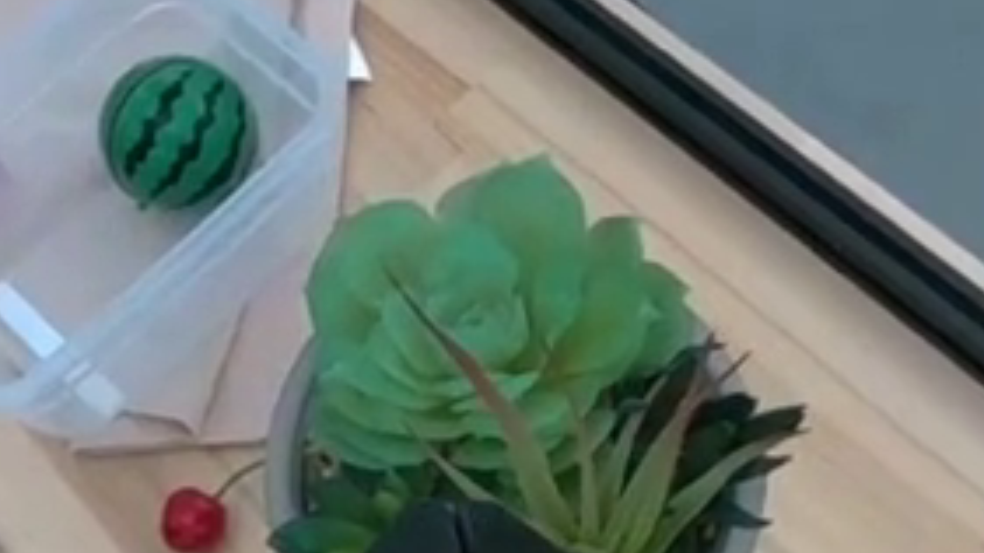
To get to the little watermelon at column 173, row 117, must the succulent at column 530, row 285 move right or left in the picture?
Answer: left
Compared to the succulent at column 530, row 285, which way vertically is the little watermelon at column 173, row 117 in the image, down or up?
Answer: up
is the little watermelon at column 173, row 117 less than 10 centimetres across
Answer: yes
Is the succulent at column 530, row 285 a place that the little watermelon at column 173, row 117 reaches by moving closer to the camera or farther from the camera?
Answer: closer
